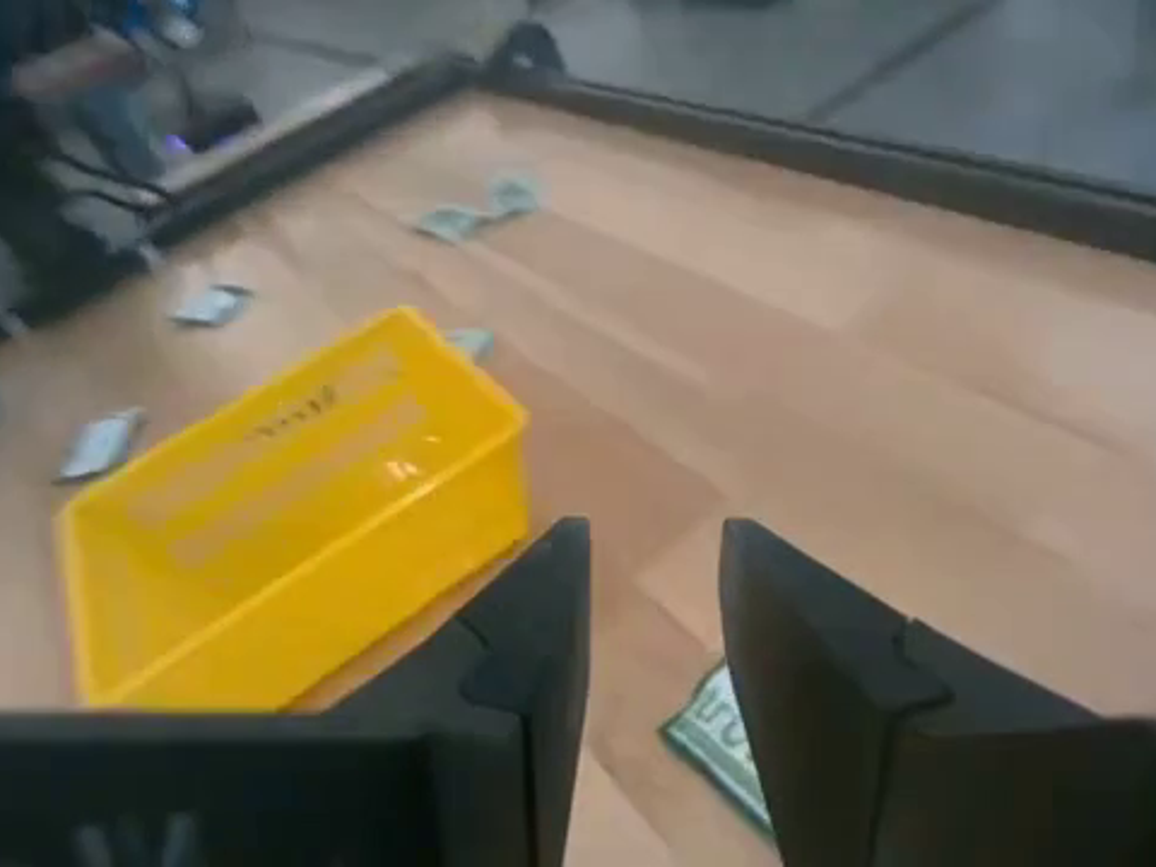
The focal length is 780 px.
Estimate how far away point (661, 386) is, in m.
0.335
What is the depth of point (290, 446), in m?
0.321
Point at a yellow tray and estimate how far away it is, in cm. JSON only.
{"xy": [287, 528], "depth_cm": 32.7}
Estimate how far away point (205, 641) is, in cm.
22.0
